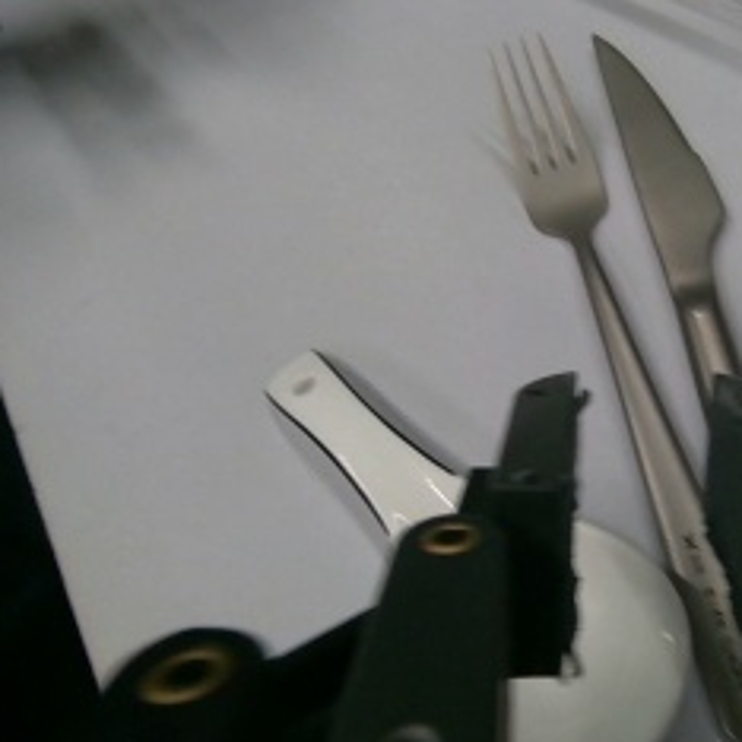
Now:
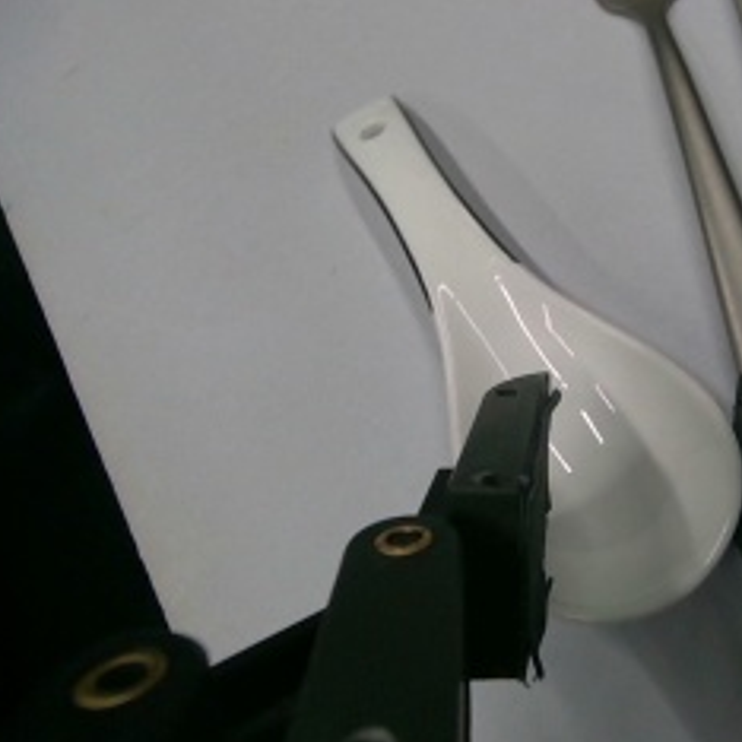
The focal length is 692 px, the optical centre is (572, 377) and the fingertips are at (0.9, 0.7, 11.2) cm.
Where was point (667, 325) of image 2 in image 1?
[603, 509]
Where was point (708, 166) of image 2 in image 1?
[631, 368]
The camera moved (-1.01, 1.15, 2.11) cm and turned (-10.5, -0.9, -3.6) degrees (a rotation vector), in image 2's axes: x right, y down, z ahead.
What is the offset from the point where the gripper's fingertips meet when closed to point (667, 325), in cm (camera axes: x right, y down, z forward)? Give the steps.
In image 1: (603, 509)
Lens distortion: small
Without the rotation = (603, 509) rotated by (10.5, 0.9, 3.6) degrees = (609, 383)
Disparity in x = 609 - 667 = -58 px
Pixels from centre = 609 - 572 = 37 px
Depth = (focal length * move right - pixels from centre * move ahead) / disparity = (692 * (-1.01) - 37 * 2.11) / (-58) = (-698.92 - 78.07) / (-58) = -776.99 / (-58) = 13.4 cm
Right of the camera = (x - centre x) * depth / focal length = (667 - 572) * 13.4 / 692 = 1.8 cm
Down from the camera = (y - centre y) * depth / focal length = (325 - 377) * 13.4 / 692 = -1.0 cm
From the fingertips = (right, down, depth) - fingertips = (1.8, -1.0, 13.4) - (0.9, 0.7, 11.2) = (0.9, -1.7, 2.2) cm
Between the fingers? no
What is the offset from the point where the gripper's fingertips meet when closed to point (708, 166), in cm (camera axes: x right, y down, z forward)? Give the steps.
In image 1: (631, 368)
Lens distortion: small
Without the rotation = (631, 368) rotated by (10.5, 0.9, 3.6) degrees = (648, 244)
Disparity in y = 244 - 166 = 78 px
Pixels from centre = 244 - 377 = -133 px
Depth = (focal length * move down - pixels from centre * move ahead) / disparity = (692 * 1.15 - (-133) * 2.11) / 78 = (795.8 - (-280.63)) / 78 = 1076.43 / 78 = 13.8 cm
Right of the camera = (x - centre x) * depth / focal length = (708 - 572) * 13.8 / 692 = 2.7 cm
Down from the camera = (y - centre y) * depth / focal length = (166 - 377) * 13.8 / 692 = -4.2 cm
From the fingertips = (right, down, depth) - fingertips = (2.7, -4.2, 13.8) - (0.9, 0.7, 11.2) = (1.8, -4.9, 2.6) cm
Between the fingers? no
